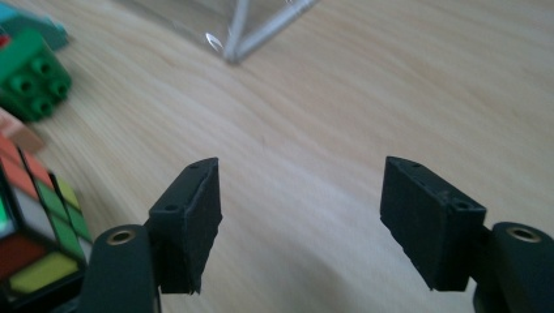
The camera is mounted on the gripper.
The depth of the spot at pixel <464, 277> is 0.068 meters.
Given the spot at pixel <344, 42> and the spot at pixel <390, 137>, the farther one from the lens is the spot at pixel <344, 42>.
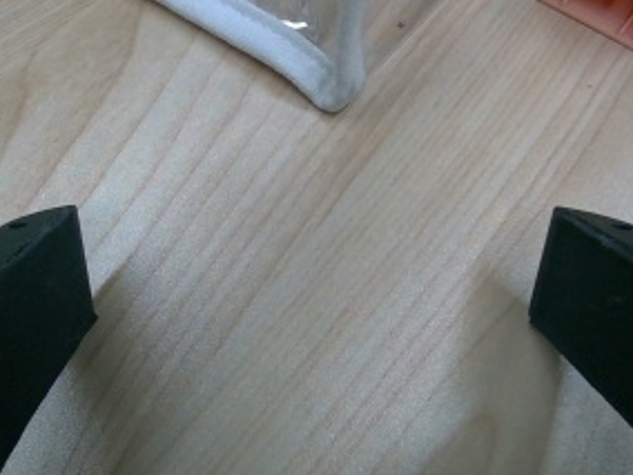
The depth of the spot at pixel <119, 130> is 0.111 meters.
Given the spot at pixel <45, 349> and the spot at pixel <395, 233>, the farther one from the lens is the spot at pixel <395, 233>.
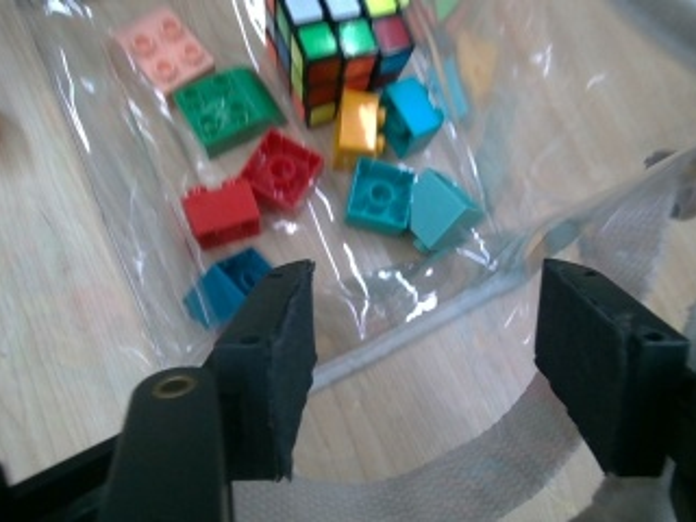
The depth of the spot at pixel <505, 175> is 0.283 meters.
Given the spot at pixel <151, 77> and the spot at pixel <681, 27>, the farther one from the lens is the spot at pixel <151, 77>.
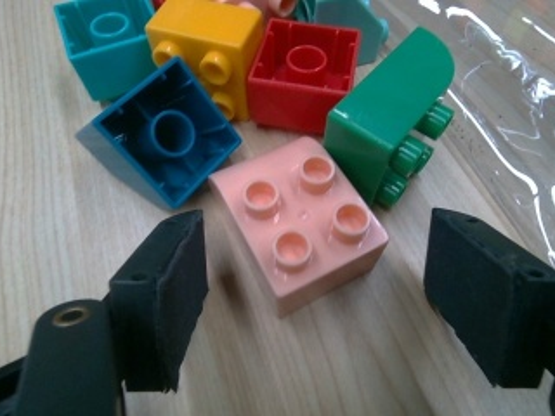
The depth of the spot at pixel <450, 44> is 0.157 meters.
